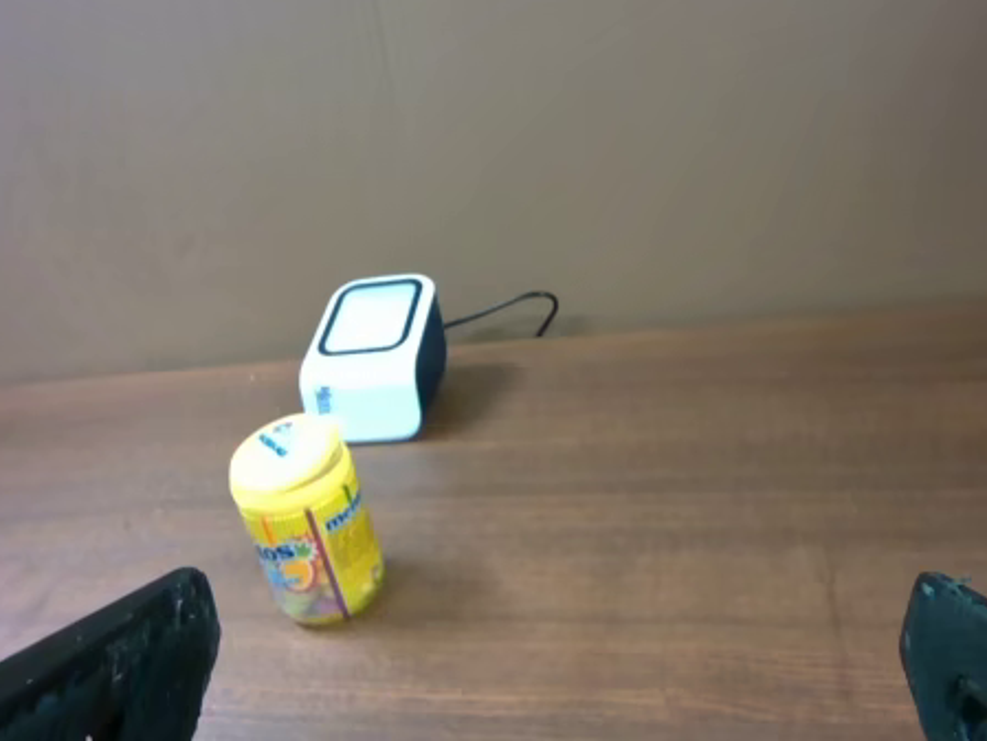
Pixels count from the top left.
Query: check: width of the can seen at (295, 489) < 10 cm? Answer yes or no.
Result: Yes.
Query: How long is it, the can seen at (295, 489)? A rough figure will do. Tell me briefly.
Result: around 10 cm
